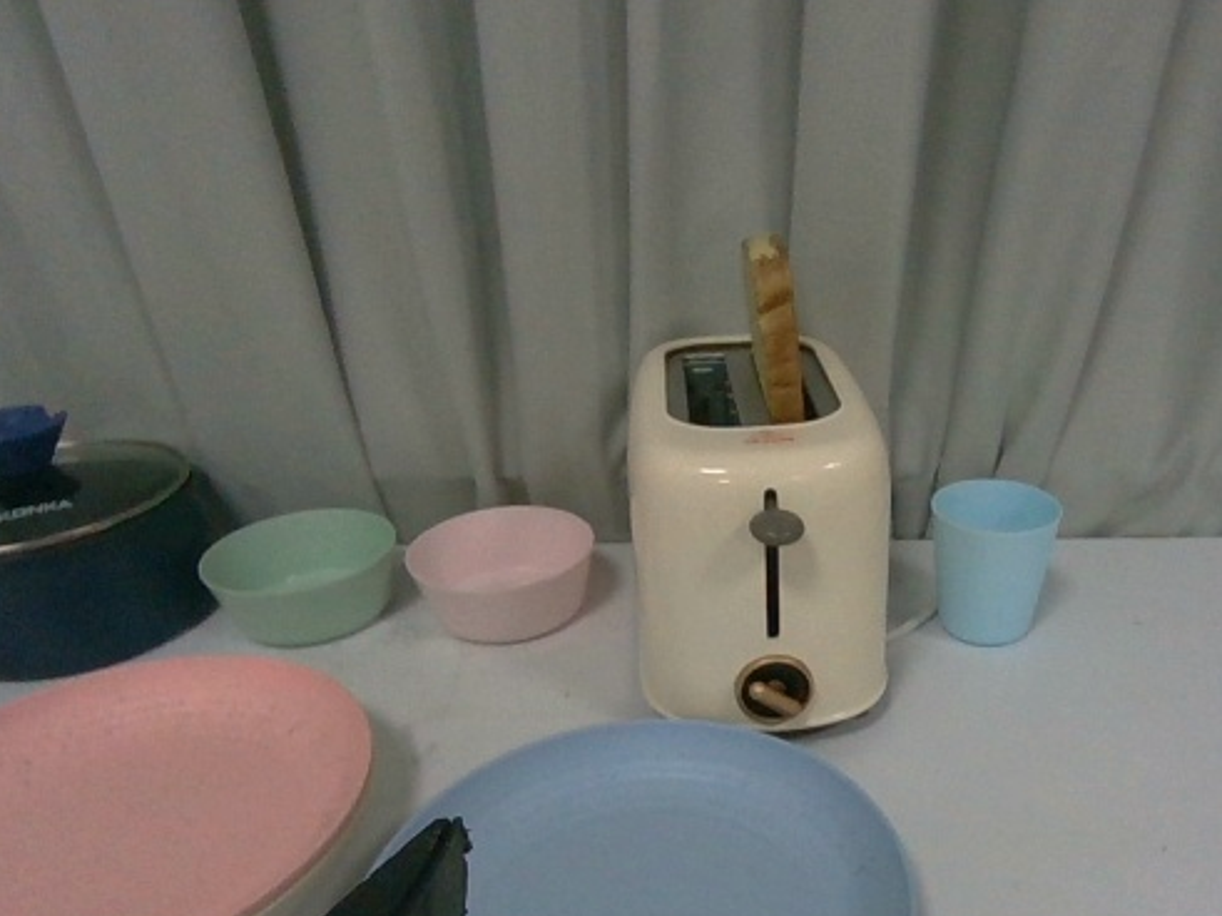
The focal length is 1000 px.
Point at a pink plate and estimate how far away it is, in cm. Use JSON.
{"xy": [143, 807], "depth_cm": 49.3}
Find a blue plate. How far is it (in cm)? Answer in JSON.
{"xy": [690, 894], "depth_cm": 43.6}
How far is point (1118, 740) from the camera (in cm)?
53.6
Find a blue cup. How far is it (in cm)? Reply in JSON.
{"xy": [989, 558], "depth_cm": 58.2}
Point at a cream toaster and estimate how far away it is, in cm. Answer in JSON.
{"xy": [762, 521], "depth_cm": 45.4}
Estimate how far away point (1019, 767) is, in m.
0.518
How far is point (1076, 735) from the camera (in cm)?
54.0
